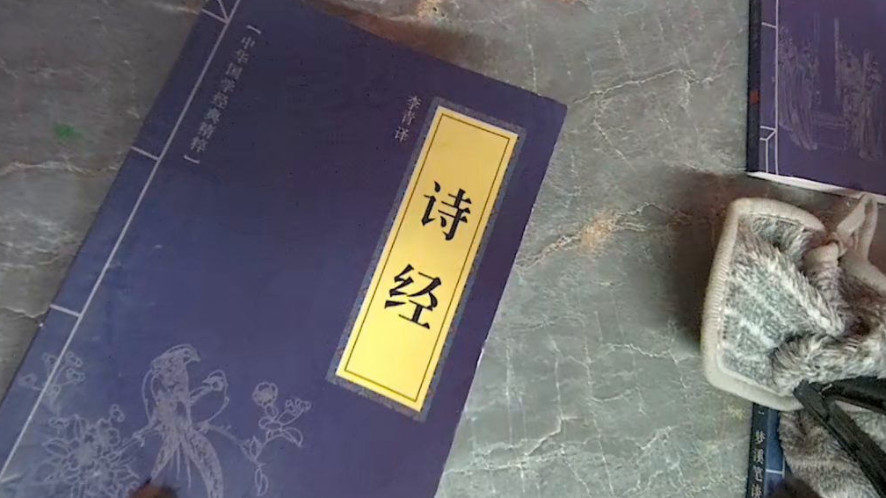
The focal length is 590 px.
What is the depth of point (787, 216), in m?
0.258
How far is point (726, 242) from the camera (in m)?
0.238
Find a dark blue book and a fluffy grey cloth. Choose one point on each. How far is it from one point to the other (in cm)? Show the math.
Dark blue book: at (269, 292), depth ≈ 19.2 cm
Fluffy grey cloth: at (807, 302), depth ≈ 23.5 cm
Gap across the image ≈ 19.9 cm
Depth gap = 23.5 - 19.2 = 4.3 cm
Distance = √(gap across the image² + depth gap²) = √(19.9² + 4.3²) = 20.4 cm
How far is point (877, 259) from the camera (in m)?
0.307
